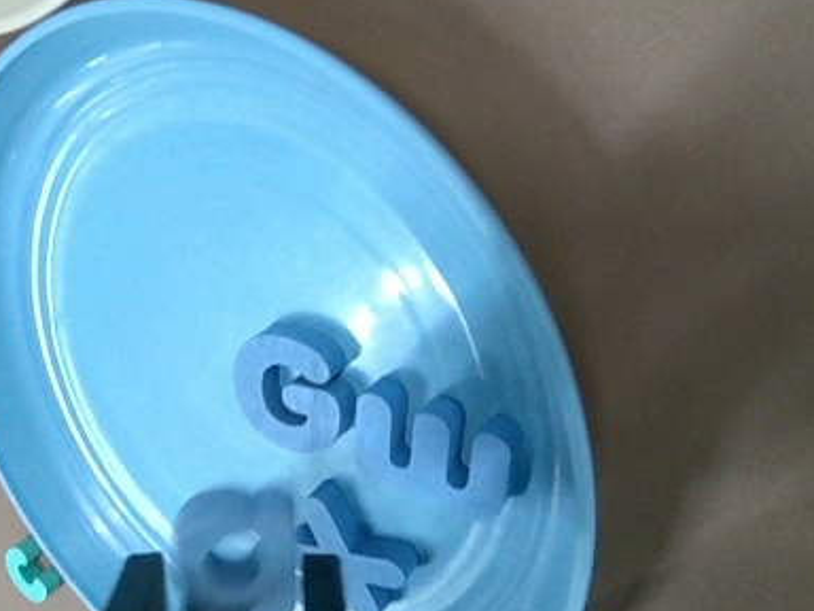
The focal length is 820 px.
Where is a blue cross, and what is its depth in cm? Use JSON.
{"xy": [376, 561], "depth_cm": 20.5}
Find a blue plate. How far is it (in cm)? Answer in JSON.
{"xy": [174, 179], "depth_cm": 20.8}
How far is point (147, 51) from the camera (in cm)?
18.5
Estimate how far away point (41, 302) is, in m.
0.25
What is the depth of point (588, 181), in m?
0.15
